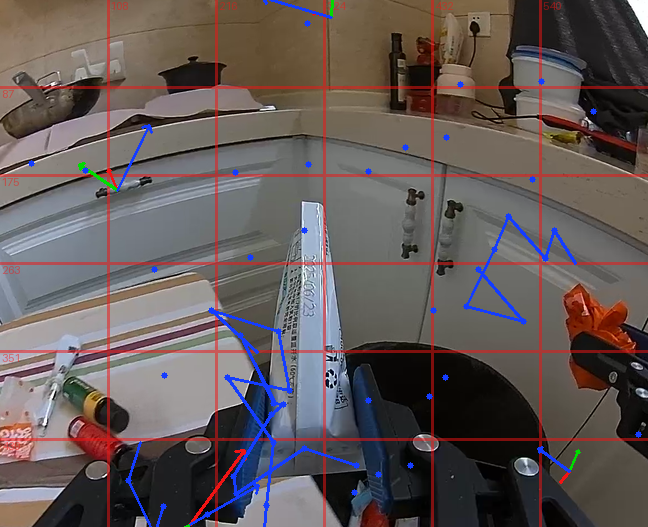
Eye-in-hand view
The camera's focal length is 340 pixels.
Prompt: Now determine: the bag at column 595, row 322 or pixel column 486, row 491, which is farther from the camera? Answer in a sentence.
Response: The bag at column 595, row 322 is the farther one.

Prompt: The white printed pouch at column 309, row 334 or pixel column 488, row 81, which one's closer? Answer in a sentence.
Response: That's the white printed pouch at column 309, row 334.

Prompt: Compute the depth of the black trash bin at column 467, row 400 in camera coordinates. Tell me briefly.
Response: 36.6 centimetres, roughly.

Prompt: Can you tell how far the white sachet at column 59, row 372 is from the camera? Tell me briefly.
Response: Around 22.3 centimetres.

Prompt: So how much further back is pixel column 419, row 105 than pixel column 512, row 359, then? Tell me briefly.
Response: Approximately 47.8 centimetres.

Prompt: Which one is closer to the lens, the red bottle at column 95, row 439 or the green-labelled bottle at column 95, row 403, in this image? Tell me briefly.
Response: The red bottle, I think.

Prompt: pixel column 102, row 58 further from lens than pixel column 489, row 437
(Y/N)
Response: Y

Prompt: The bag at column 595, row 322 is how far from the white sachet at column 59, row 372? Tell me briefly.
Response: About 39.7 centimetres apart.

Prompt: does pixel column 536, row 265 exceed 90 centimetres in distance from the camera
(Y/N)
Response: N

